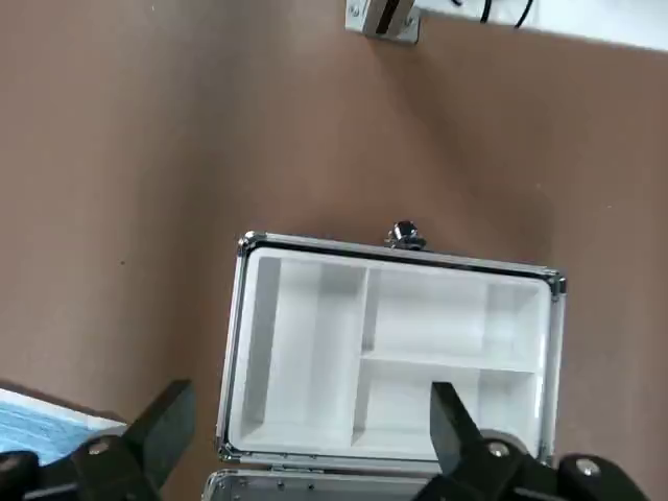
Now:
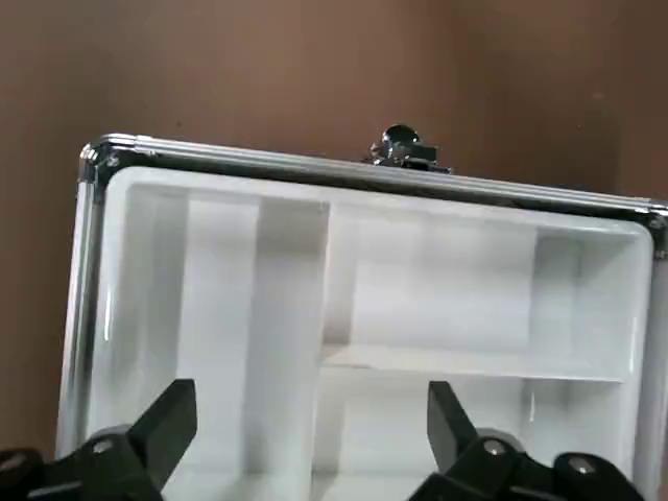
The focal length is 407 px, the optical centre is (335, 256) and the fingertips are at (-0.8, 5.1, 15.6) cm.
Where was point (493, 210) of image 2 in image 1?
[459, 272]
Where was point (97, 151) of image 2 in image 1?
[247, 240]
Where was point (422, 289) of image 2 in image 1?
[418, 315]
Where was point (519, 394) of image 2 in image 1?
[478, 379]
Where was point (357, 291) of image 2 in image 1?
[378, 316]
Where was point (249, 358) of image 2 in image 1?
[314, 356]
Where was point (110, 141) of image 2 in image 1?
[253, 235]
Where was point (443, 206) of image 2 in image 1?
[430, 269]
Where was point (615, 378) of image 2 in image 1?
[531, 370]
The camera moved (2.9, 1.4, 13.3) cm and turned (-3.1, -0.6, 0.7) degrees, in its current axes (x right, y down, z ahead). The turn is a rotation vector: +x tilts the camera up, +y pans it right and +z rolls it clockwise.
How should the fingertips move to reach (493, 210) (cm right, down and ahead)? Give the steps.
Same point in image 1: (459, 272)
Lens distortion: small, but the point shifts too little to triangulate reliably
Depth ≈ 17.2 cm
Right of the camera = (x − centre x) × depth ÷ focal length = (493 − 335) × 17.2 ÷ 407 = 6.7 cm
Down from the camera = (y − centre y) × depth ÷ focal length = (210 − 256) × 17.2 ÷ 407 = -1.9 cm
Offset = (right, down, depth) − fingertips = (6.7, -1.9, 17.2) − (-0.8, 5.1, 15.6) = (7.5, -7.0, 1.6) cm
Between the fingers? no
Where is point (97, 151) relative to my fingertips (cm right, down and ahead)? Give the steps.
Same point in image 1: (247, 240)
Lens distortion: small
With the camera's turn undone = (247, 240) rotated by (3.1, 0.6, -0.7) degrees = (251, 219)
Parallax in x = 251 − 97 = 154 px
Pixels from centre = 251 − 335 = -84 px
Depth = (focal length × move right − pixels from centre × move ahead) ÷ parallax = (407 × 2.9 − (-84) × 13.3) ÷ 154 = (1180.3 − (-1117.2)) ÷ 154 = 2297.5 ÷ 154 = 14.9 cm
Right of the camera = (x − centre x) × depth ÷ focal length = (97 − 335) × 14.9 ÷ 407 = -8.7 cm
Down from the camera = (y − centre y) × depth ÷ focal length = (151 − 256) × 14.9 ÷ 407 = -3.8 cm
Offset = (right, down, depth) − fingertips = (-8.7, -3.8, 14.9) − (-0.8, 5.1, 15.6) = (-7.9, -8.9, -0.7) cm
Between the fingers? no
